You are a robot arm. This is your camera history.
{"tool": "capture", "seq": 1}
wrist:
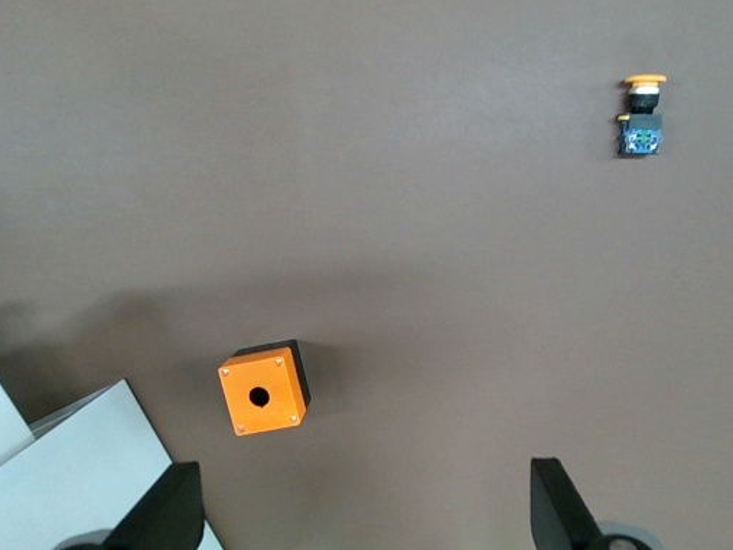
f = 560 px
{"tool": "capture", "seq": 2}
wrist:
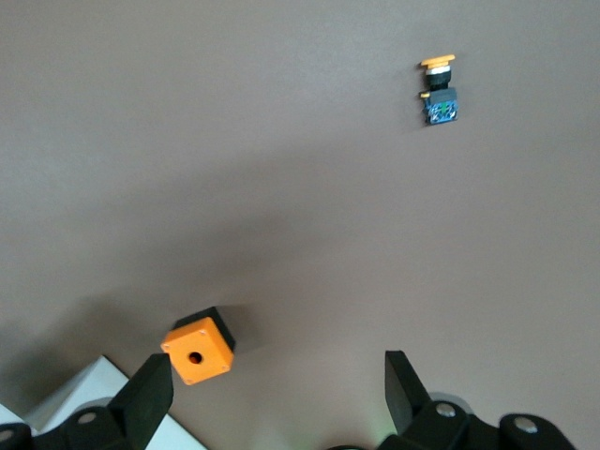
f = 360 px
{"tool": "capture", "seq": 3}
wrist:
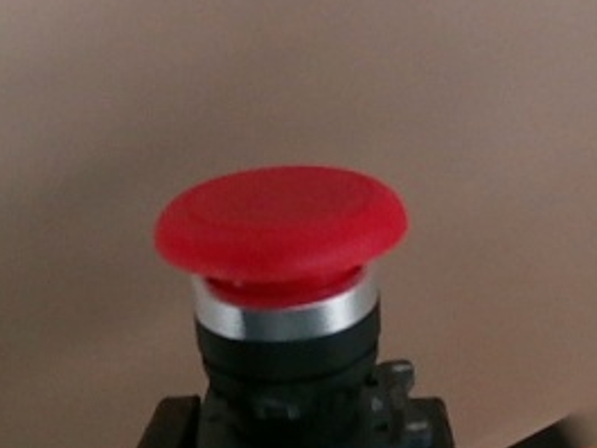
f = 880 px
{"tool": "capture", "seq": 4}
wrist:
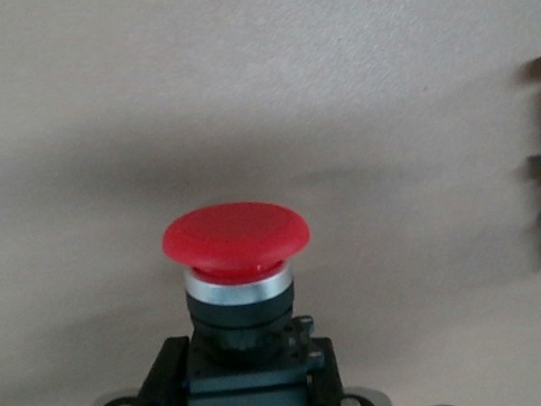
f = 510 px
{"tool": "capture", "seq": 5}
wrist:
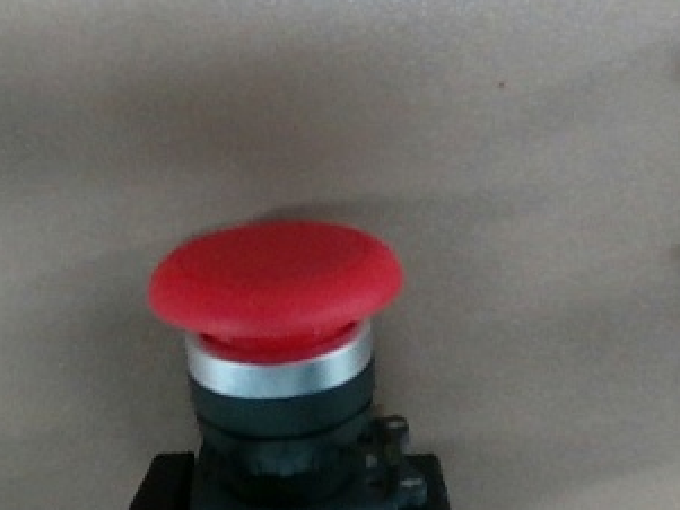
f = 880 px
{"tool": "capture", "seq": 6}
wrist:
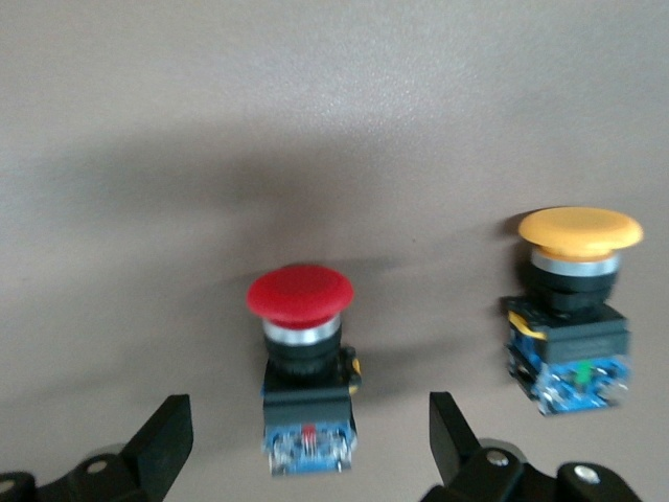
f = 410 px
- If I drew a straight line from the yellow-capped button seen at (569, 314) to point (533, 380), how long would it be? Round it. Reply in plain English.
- Estimated: 3 centimeters.
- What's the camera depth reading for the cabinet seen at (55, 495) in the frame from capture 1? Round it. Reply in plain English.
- Roughly 51 centimeters.
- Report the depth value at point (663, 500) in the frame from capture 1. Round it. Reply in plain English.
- Somewhere near 63 centimeters.
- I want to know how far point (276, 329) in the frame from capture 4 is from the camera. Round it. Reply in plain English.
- I'd say 13 centimeters.
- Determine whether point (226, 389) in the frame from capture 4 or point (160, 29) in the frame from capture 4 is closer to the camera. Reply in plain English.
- Point (226, 389) in the frame from capture 4.
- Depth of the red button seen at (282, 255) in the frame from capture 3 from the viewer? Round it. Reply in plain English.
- The camera is 12 centimeters from the red button seen at (282, 255) in the frame from capture 3.
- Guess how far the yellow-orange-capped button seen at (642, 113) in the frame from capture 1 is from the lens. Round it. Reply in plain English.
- It's about 53 centimeters away.
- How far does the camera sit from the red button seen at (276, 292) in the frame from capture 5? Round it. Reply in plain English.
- It's roughly 12 centimeters from the lens.
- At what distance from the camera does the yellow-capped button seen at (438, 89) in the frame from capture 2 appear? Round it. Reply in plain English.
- The depth is 44 centimeters.
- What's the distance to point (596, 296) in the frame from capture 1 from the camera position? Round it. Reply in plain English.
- Roughly 60 centimeters from the viewpoint.
